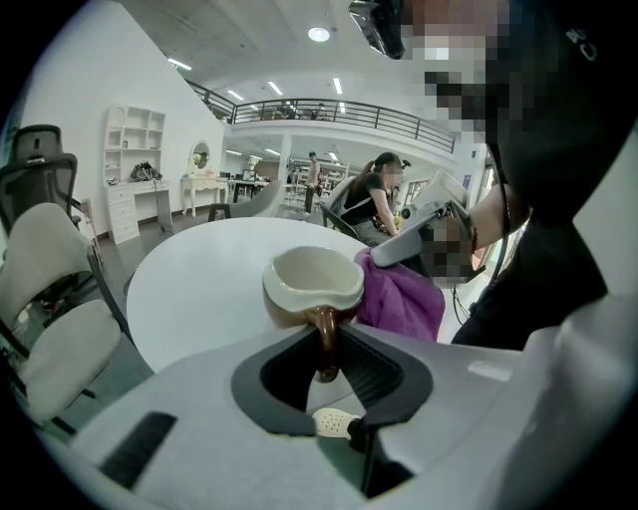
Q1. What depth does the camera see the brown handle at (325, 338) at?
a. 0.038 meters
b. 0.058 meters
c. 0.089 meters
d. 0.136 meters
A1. c

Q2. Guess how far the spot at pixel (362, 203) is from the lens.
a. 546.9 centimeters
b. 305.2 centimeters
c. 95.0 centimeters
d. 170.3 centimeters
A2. c

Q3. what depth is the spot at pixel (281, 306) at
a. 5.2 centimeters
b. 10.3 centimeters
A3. b

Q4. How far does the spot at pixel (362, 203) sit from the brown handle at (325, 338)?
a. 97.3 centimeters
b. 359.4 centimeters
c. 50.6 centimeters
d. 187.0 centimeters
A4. a

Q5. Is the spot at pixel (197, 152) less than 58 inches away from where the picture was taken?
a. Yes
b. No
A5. b

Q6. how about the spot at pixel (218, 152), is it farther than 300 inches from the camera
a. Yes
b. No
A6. b

